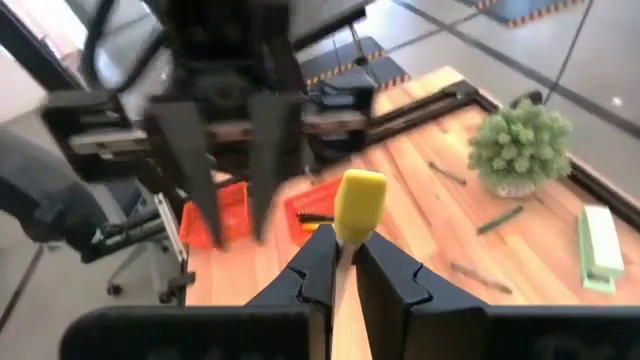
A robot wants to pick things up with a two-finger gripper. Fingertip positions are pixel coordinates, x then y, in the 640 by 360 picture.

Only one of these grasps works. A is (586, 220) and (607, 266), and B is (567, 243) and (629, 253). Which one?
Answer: B

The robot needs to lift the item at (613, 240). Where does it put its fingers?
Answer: [[563, 242], [634, 251]]

